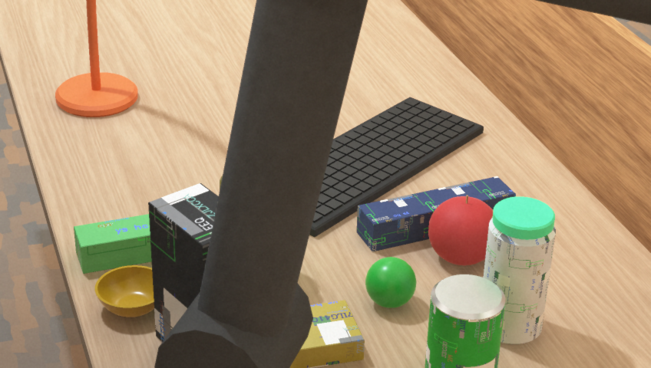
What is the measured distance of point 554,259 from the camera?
1.503m

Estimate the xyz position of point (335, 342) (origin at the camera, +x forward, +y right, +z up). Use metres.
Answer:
(1.314, 0.010, -0.165)

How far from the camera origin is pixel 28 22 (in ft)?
6.721

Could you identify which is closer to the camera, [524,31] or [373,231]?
[373,231]

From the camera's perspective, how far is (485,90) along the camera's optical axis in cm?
188.1

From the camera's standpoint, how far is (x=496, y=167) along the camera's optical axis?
66.37 inches

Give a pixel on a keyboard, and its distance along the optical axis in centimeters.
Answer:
[386,156], 166.9 centimeters

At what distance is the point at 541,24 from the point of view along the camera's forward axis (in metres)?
1.908

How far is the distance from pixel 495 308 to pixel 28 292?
1413 millimetres

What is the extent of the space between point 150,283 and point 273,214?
17.15 inches

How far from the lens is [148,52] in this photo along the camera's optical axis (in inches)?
77.30

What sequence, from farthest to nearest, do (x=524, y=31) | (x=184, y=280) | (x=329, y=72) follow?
(x=524, y=31) > (x=184, y=280) > (x=329, y=72)

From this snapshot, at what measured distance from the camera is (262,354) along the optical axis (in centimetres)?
109.2

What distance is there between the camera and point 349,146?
1691 mm

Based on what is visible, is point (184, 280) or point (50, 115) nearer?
point (184, 280)

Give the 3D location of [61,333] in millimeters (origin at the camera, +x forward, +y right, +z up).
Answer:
(2329, -488, -277)

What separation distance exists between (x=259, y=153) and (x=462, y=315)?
0.335 metres

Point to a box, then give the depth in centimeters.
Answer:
[331,337], 132.1 centimeters

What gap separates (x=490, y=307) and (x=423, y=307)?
189 millimetres
